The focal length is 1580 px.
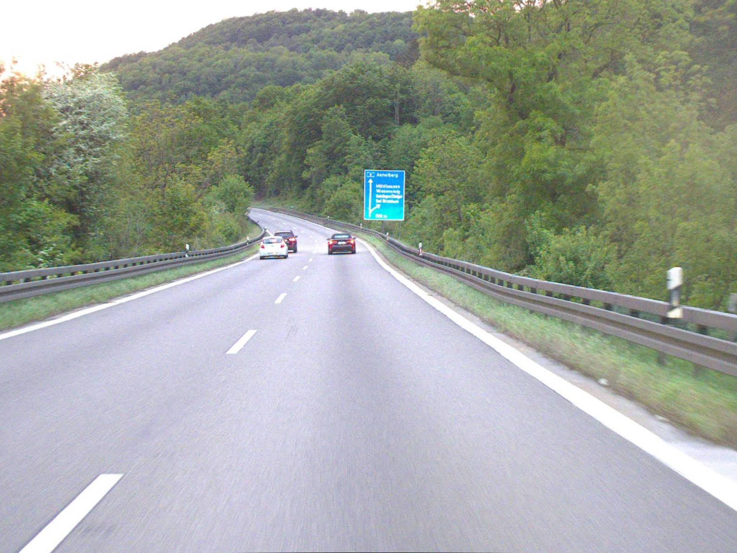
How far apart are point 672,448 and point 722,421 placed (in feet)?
2.71

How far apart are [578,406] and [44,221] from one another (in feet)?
127

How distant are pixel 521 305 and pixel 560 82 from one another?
148ft

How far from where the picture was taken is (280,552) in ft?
26.4

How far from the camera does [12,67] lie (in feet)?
179

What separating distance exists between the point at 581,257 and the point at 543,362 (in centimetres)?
4371

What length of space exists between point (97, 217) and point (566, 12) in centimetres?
2597

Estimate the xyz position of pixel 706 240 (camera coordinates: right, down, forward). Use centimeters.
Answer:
(945, -100, 4420)

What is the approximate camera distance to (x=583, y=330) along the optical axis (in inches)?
890

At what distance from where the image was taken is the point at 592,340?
69.4 feet

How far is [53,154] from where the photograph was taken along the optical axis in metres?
52.8

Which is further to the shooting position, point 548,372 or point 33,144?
point 33,144

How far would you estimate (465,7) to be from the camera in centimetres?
7777

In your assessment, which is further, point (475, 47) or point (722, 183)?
point (475, 47)

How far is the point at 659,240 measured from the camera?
46087 mm

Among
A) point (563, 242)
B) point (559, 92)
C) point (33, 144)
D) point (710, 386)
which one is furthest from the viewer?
point (559, 92)

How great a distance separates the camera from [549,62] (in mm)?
76150

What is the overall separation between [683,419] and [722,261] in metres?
31.6

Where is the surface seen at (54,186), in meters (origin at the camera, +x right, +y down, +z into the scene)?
(-11.66, -3.33, 58.55)

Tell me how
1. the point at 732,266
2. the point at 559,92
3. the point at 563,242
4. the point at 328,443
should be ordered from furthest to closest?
the point at 559,92, the point at 563,242, the point at 732,266, the point at 328,443

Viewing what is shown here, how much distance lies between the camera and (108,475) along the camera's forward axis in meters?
10.5

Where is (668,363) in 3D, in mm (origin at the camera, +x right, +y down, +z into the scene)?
(3564, 1023, 18786)

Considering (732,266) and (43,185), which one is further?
(43,185)
